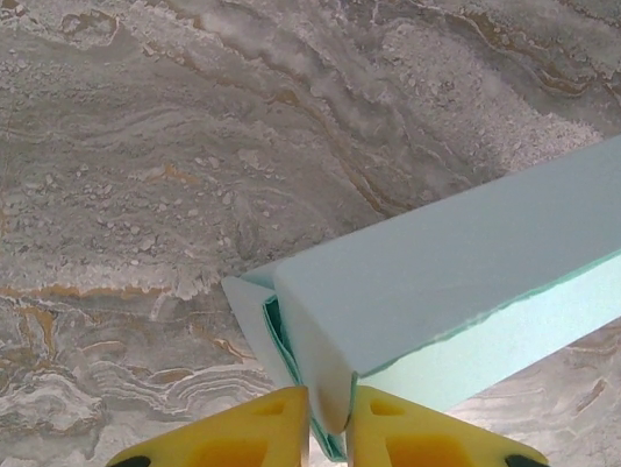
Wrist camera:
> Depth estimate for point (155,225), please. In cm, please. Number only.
19.4
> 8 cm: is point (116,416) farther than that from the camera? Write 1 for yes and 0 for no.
1
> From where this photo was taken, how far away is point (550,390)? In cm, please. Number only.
23.7
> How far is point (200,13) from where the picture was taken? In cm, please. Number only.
20.6
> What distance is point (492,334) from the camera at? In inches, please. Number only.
3.9
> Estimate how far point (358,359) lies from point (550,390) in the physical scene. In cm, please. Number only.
20.4
